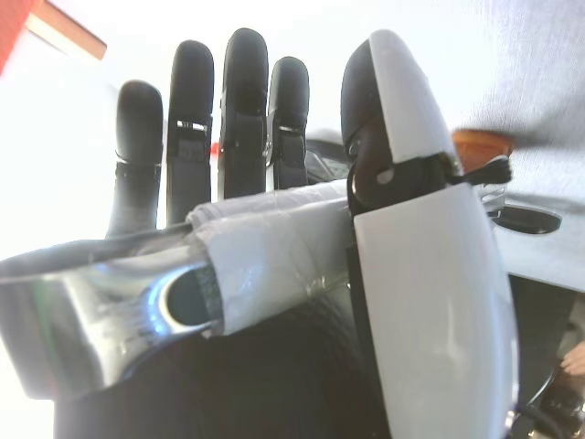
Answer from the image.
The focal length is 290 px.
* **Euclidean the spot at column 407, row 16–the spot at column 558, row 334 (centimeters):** 121.3
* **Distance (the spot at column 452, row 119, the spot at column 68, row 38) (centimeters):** 28.0
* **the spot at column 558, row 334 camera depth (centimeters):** 90.7
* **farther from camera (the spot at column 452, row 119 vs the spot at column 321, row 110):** spot at column 321, row 110
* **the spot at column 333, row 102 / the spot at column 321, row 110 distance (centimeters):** 1.7
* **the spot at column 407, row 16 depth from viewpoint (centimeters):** 12.3
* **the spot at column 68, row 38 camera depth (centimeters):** 20.4
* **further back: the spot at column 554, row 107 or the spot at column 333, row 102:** spot at column 333, row 102
